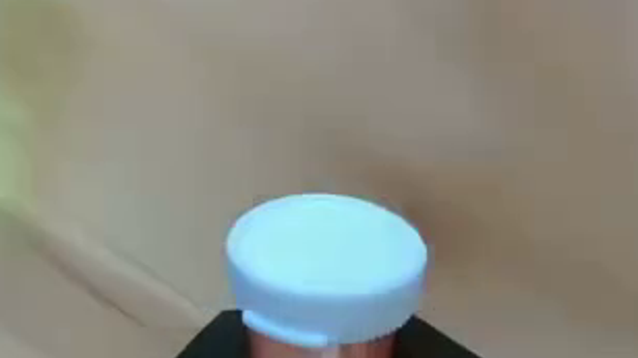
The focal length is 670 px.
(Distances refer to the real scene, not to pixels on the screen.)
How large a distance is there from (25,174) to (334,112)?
73 millimetres

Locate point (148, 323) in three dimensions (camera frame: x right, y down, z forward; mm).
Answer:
(-38, 32, 143)

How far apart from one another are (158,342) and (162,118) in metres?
0.049

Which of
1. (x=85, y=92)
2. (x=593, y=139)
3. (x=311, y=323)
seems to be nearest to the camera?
(x=311, y=323)

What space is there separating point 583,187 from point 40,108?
109mm

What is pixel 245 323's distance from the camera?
0.091 meters

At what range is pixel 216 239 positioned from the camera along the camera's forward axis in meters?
0.135

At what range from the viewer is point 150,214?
0.139 meters

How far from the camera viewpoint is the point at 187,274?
0.138 m

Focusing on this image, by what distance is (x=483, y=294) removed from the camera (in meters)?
0.121

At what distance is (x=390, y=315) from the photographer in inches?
3.35

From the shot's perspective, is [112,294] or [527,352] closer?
[527,352]

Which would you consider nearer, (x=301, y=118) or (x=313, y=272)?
(x=313, y=272)

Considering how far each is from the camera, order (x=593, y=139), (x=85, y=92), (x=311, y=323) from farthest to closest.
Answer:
(x=85, y=92) > (x=593, y=139) > (x=311, y=323)

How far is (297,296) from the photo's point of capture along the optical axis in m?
0.082

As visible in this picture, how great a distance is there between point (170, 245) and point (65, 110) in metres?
0.037

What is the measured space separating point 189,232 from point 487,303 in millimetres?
60

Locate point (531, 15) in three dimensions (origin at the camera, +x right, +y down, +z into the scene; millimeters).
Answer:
(34, -26, 112)

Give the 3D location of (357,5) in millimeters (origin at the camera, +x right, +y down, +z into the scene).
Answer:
(6, -30, 119)

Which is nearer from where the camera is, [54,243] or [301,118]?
[301,118]

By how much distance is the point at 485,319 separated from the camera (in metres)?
0.122

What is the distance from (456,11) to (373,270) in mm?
51

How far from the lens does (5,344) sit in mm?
157
